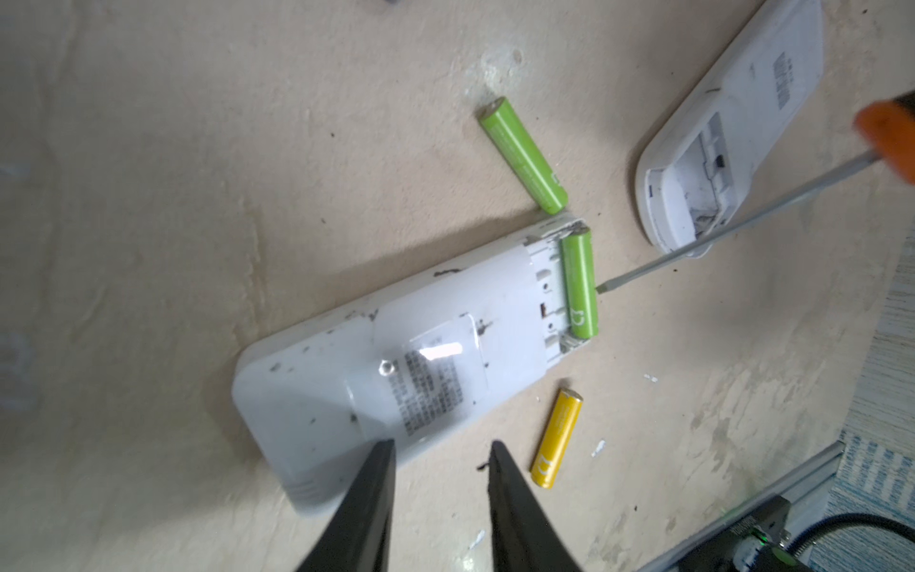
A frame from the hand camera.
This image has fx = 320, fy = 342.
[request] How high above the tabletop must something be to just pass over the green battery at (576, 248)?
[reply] ~1.9 centimetres
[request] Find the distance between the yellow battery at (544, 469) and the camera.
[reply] ~14.7 centimetres
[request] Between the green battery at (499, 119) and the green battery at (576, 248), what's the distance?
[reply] ~5.0 centimetres
